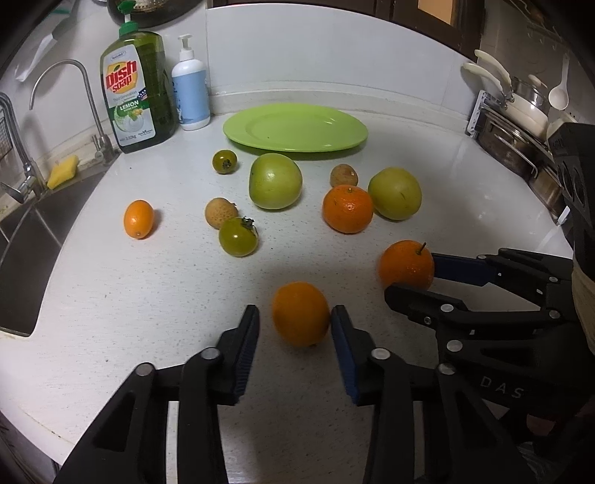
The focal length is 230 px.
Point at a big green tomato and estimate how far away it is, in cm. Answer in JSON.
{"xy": [275, 181], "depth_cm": 17.4}
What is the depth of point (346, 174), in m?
0.21
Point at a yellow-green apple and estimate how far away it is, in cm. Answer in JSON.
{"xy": [394, 193], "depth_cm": 17.5}
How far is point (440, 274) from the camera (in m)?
0.15
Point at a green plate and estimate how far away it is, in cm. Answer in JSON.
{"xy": [238, 129], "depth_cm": 29.6}
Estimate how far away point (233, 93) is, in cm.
36.7
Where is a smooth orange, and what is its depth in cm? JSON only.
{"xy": [300, 314], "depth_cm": 11.2}
